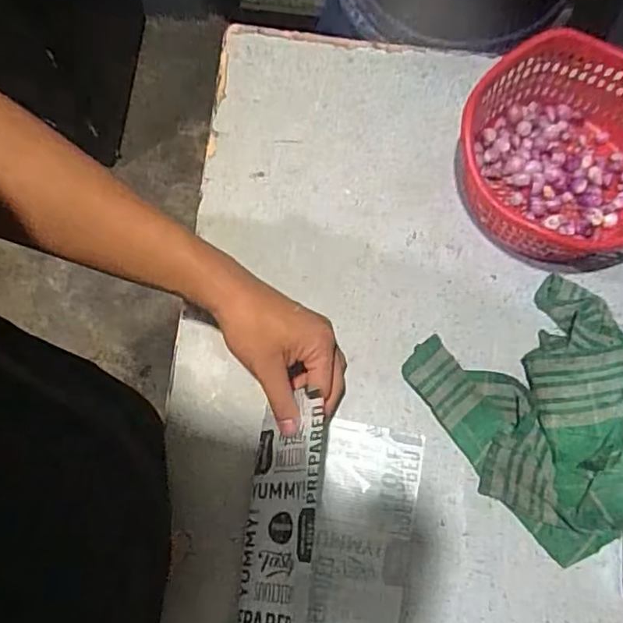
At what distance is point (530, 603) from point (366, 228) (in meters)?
0.42

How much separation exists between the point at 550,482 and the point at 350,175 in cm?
38.7

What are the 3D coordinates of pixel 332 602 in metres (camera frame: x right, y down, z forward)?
(0.020, 0.278, 0.500)

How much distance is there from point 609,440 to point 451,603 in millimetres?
218

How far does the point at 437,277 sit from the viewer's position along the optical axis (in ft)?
2.06

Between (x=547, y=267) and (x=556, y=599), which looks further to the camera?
(x=547, y=267)

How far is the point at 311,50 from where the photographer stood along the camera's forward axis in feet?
2.39

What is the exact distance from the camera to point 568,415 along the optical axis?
553 mm

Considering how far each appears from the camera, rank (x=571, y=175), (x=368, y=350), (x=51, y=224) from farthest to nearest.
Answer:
(x=571, y=175), (x=368, y=350), (x=51, y=224)

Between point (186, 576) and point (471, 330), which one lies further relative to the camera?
point (471, 330)

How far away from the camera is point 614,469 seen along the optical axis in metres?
0.52

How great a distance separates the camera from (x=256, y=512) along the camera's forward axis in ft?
1.65

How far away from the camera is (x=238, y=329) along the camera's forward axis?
48.2 centimetres

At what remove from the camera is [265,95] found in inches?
27.79

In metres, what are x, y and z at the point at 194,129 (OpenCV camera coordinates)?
(-0.349, -0.511, 1.798)

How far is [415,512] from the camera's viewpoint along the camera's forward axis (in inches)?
21.02

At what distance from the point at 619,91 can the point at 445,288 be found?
0.915ft

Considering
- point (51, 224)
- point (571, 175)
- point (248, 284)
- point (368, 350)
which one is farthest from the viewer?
point (571, 175)

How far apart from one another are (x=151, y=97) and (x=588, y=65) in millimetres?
1379

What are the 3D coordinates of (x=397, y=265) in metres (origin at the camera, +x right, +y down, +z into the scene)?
(0.091, -0.042, 0.633)

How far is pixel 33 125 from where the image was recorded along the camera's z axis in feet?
1.41

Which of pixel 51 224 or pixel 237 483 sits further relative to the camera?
pixel 237 483

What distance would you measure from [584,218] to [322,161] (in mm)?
293
